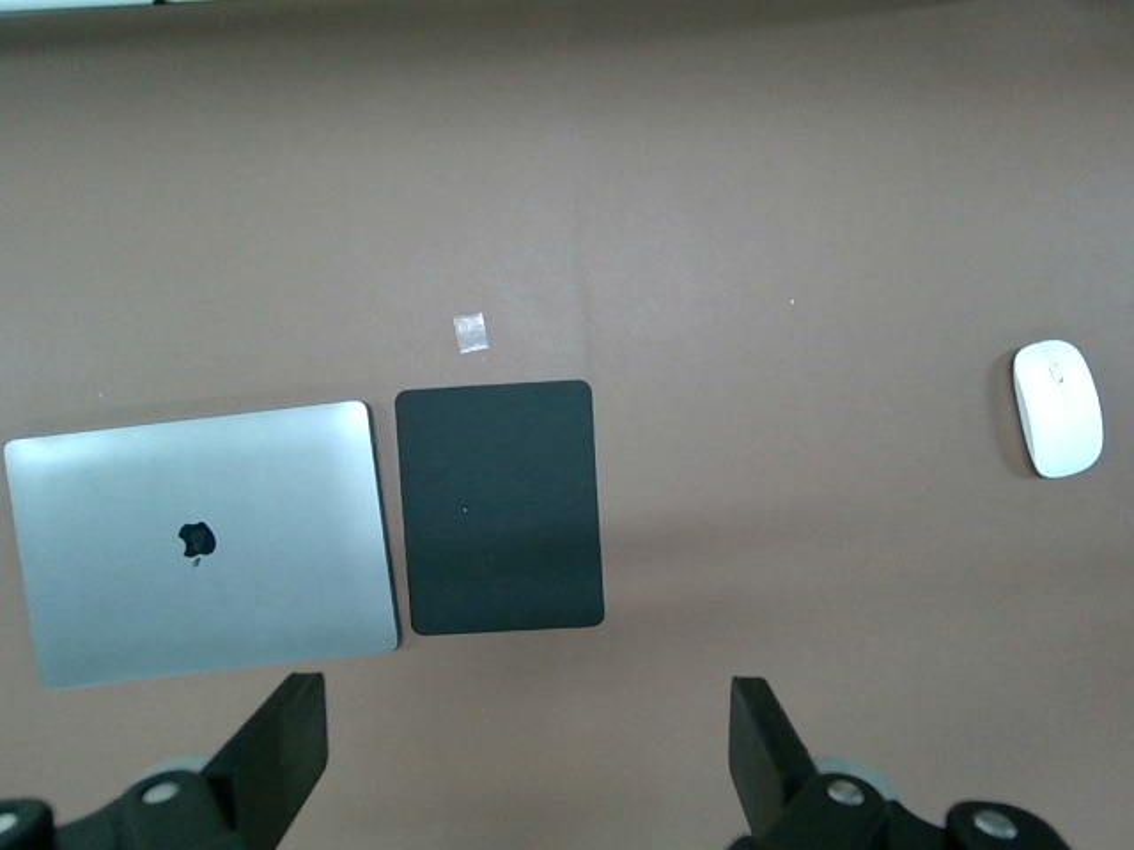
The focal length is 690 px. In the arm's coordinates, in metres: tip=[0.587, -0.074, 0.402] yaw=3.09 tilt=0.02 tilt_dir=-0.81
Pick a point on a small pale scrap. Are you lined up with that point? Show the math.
Small pale scrap: at (470, 326)
Where the gripper would land: (569, 472)
Error right in the image ~ -0.078 m
Error up in the image ~ 0.121 m
Image right, in the arm's axes = (cos(yaw), sin(yaw)) = (cos(3.09), sin(3.09)) = (-0.999, 0.052)
Image up, in the arm's axes = (-sin(yaw), cos(yaw)) = (-0.052, -0.999)
Move = error right * image right + error up * image up = -0.078 * (-0.999, 0.052) + 0.121 * (-0.052, -0.999) = (0.072, -0.125) m
New position = tip + move = (0.587, -0.074) + (0.072, -0.125) = (0.659, -0.199) m
Length of the move = sqrt(0.072**2 + (-0.125)**2) = 0.144 m
Lined up (within 0.02 m)? 0.144 >= 0.02, so no
